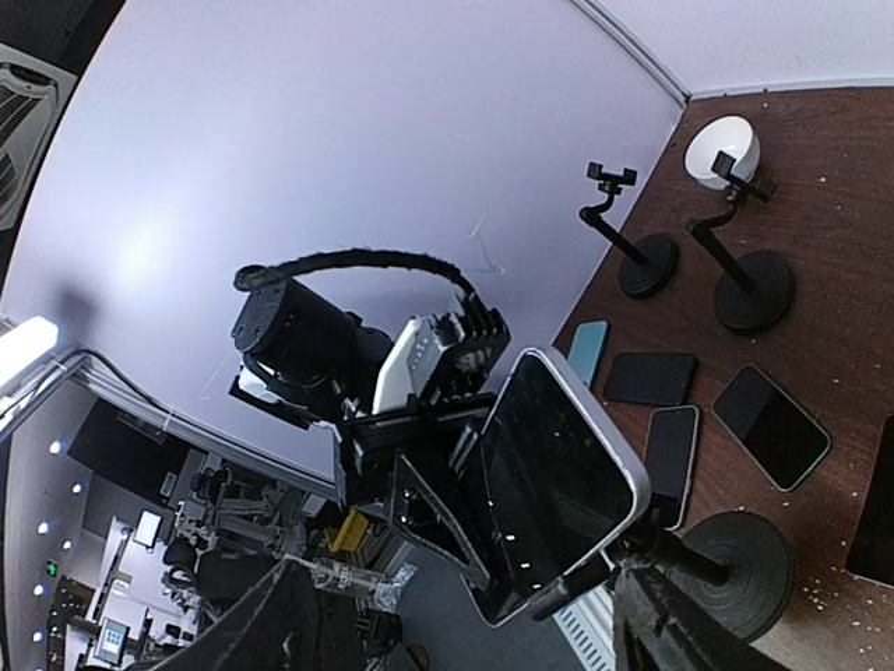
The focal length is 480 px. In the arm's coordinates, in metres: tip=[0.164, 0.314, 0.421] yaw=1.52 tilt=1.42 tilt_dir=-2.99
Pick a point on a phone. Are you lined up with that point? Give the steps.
Phone: at (774, 429)
Where the gripper would land, going straight down: (850, 629)
Error right in the image ≈ 0.014 m (measured parallel to the ground, though from here the point appears left of the landing spot)
Error up in the image ≈ 0.216 m
Image right, in the arm's axes = (cos(yaw), sin(yaw)) = (cos(1.52), sin(1.52)) = (0.051, 0.999)
Image up, in the arm's axes = (-sin(yaw), cos(yaw)) = (-0.999, 0.051)
Move = error right · image right + error up · image up = 0.014 · (0.051, 0.999) + 0.216 · (-0.999, 0.051) = (-0.215, 0.025) m
New position = tip + move = (0.164, 0.314) + (-0.215, 0.025) = (-0.051, 0.339) m
Distance to move = √((-0.215)² + 0.025²) = 0.216 m
Lined up (within 0.02 m)? 0.216 ≥ 0.02, so no
